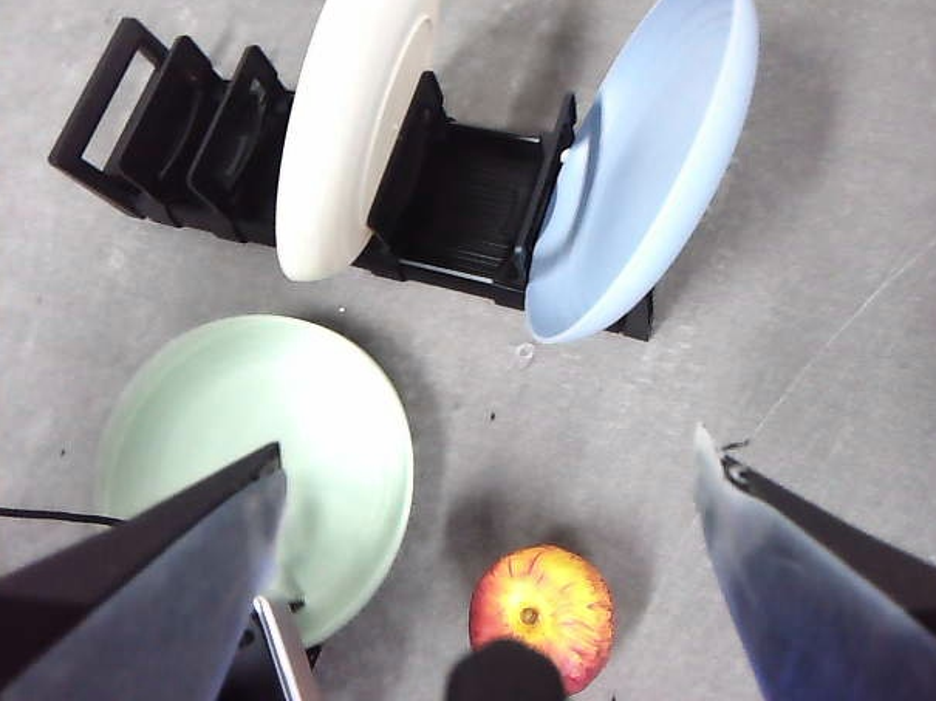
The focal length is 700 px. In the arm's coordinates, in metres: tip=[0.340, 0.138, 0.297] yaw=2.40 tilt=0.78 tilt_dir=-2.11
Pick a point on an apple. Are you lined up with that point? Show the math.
Apple: pixel (542, 596)
Going straight down, the gripper lands at: (579, 554)
Error right in the image ~ -0.018 m
Error up in the image ~ -0.019 m
Image right, in the arm's axes = (cos(yaw), sin(yaw)) = (cos(2.40), sin(2.40)) = (-0.737, 0.675)
Image up, in the arm's axes = (-sin(yaw), cos(yaw)) = (-0.675, -0.737)
Move = error right * image right + error up * image up = -0.018 * (-0.737, 0.675) + (-0.019) * (-0.675, -0.737) = (0.026, 0.002) m
New position = tip + move = (0.340, 0.138) + (0.026, 0.002) = (0.366, 0.140) m
Length of the move = sqrt(0.026**2 + 0.002**2) = 0.026 m
Lined up (within 0.02 m)? 0.026 >= 0.02, so no
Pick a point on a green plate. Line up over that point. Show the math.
Green plate: pixel (240, 384)
Going straight down, the gripper lands at: (579, 554)
Error right in the image ~ -0.226 m
Error up in the image ~ 0.112 m
Image right, in the arm's axes = (cos(yaw), sin(yaw)) = (cos(2.40), sin(2.40)) = (-0.737, 0.675)
Image up, in the arm's axes = (-sin(yaw), cos(yaw)) = (-0.675, -0.737)
Move = error right * image right + error up * image up = -0.226 * (-0.737, 0.675) + 0.112 * (-0.675, -0.737) = (0.091, -0.235) m
New position = tip + move = (0.340, 0.138) + (0.091, -0.235) = (0.431, -0.097) m
Length of the move = sqrt(0.091**2 + (-0.235)**2) = 0.252 m
Lined up before moving (within 0.02 m)? 0.252 >= 0.02, so no
